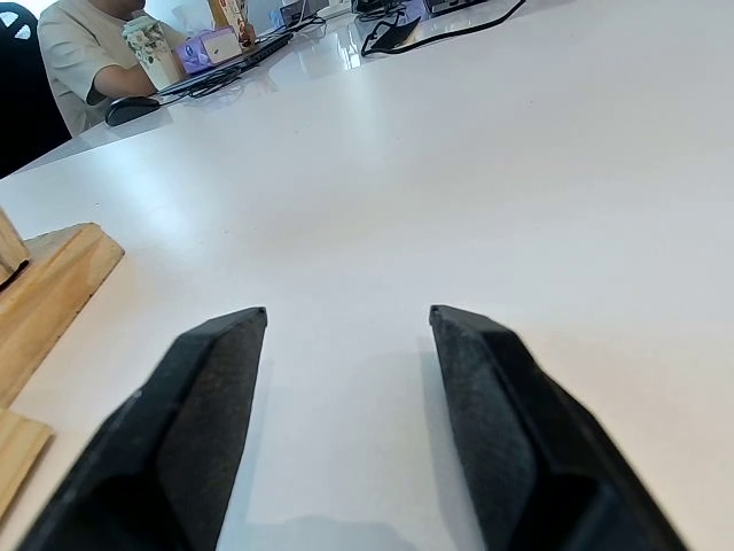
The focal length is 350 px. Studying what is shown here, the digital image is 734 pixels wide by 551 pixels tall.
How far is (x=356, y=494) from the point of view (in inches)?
3.60

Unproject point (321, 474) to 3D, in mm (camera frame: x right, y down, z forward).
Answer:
(-11, 50, 97)

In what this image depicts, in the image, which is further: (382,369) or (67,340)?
(67,340)

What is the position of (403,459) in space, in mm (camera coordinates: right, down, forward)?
(12, 44, 94)

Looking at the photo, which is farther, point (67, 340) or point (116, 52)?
point (116, 52)

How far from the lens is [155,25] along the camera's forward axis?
0.826 metres

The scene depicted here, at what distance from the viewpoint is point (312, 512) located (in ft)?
0.299

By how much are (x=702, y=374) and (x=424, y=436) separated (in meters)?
0.074

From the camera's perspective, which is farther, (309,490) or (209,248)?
(209,248)

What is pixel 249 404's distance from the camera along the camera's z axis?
8.8cm

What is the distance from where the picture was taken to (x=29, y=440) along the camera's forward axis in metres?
0.124

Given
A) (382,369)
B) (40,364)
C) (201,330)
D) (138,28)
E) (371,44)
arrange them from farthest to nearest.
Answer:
(138,28), (371,44), (40,364), (382,369), (201,330)

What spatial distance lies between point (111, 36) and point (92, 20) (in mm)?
58

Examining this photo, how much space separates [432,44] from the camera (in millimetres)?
423

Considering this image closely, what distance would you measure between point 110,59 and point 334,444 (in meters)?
1.220

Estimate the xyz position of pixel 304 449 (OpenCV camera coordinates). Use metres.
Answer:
(-0.017, 0.046, 0.104)

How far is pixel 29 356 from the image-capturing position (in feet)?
0.572

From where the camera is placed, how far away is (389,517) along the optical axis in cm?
8.6

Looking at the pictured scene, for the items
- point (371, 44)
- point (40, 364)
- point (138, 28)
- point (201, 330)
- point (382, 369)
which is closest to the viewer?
point (201, 330)

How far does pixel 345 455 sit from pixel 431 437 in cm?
2.5

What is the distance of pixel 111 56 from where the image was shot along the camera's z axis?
0.917 m

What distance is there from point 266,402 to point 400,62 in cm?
41.6

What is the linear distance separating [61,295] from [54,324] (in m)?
0.017
